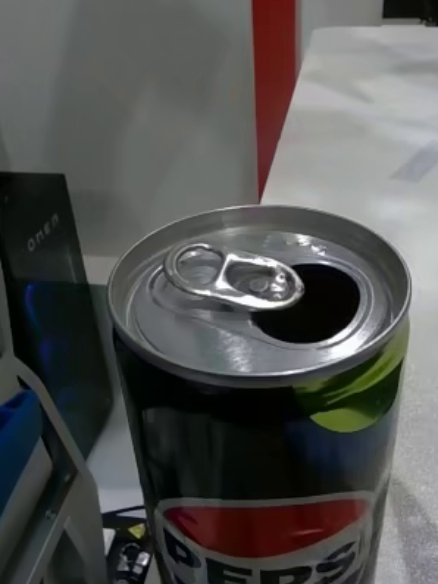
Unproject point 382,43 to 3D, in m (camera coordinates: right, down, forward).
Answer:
(0.210, -0.319, 0.704)

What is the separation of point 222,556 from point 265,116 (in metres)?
1.00

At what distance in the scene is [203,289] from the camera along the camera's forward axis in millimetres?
98

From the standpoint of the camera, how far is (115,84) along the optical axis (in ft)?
3.25

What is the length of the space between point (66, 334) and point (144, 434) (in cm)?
96.2

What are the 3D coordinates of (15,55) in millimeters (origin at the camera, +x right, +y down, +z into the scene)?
(-359, -418, 1001)

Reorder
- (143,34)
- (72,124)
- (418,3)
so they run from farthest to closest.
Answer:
1. (418,3)
2. (72,124)
3. (143,34)

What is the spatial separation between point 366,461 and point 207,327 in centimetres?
3.4

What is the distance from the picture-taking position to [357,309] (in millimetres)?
93

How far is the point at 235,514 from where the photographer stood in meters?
0.09

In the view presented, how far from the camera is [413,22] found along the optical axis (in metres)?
2.53

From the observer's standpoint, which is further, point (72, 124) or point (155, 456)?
point (72, 124)

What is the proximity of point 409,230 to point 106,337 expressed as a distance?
0.95m

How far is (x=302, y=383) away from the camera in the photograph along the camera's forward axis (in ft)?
0.27

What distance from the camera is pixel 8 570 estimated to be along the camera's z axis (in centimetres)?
35.9

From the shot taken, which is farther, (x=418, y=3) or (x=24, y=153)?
(x=418, y=3)

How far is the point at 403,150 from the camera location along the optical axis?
0.40 meters
